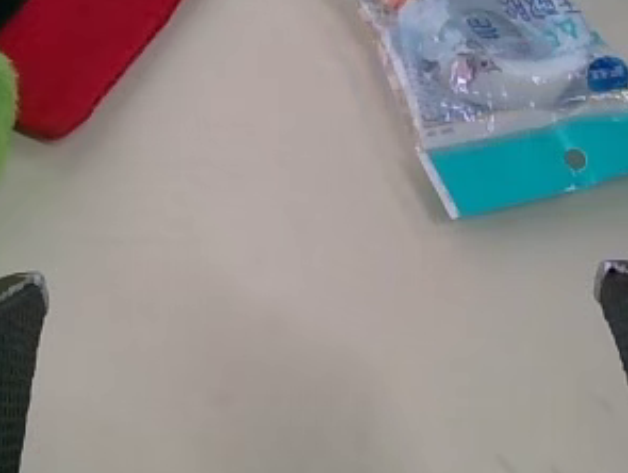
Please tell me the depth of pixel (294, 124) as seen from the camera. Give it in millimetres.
202 millimetres

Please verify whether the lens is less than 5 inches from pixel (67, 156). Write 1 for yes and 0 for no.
0

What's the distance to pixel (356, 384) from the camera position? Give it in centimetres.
16.6 centimetres

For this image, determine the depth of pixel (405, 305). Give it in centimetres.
18.2 centimetres

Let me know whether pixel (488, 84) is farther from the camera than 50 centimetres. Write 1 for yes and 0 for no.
0

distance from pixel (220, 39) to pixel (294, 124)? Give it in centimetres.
3.0 centimetres

